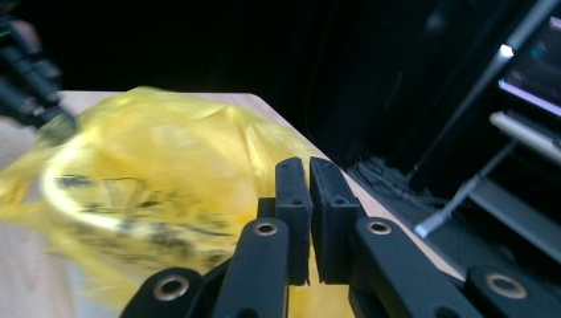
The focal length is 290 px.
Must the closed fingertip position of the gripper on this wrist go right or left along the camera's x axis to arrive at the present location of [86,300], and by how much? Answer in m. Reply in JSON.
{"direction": "left", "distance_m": 0.167}

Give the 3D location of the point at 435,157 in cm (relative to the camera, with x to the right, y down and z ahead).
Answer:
(106.9, -1.2, 196.2)

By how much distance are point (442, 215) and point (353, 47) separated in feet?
3.915

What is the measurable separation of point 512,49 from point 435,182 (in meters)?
0.906

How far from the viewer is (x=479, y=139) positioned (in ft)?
5.878

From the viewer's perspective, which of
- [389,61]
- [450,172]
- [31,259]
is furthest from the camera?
[450,172]

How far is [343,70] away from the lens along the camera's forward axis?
59.69 inches

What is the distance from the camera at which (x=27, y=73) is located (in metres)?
0.208

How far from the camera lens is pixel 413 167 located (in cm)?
213.1

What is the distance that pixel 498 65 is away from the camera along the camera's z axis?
1642 mm

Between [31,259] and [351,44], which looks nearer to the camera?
[31,259]

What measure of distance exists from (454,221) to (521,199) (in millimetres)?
394

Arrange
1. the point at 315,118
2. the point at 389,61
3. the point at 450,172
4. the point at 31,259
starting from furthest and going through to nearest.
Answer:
1. the point at 450,172
2. the point at 315,118
3. the point at 389,61
4. the point at 31,259

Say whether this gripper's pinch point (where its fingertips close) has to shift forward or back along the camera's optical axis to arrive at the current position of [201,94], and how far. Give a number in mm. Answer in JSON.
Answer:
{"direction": "forward", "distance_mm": 493}

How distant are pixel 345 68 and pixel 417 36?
35.7cm

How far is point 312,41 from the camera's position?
144.8 cm

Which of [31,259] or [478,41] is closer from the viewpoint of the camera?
[31,259]

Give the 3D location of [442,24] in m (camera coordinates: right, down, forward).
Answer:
(0.816, -0.673, 1.432)

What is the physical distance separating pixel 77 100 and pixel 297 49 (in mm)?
1220

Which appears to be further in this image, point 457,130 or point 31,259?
point 457,130

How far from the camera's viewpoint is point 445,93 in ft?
6.208

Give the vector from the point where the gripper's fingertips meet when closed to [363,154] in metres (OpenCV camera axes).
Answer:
(0.550, -0.036, 1.819)

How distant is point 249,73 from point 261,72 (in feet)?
0.264

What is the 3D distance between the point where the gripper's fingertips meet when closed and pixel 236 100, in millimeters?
555

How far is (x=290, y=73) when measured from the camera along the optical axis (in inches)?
61.13

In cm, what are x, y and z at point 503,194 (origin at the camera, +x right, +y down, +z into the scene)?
(129.9, 20.5, 165.8)

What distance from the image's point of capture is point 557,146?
1.269m
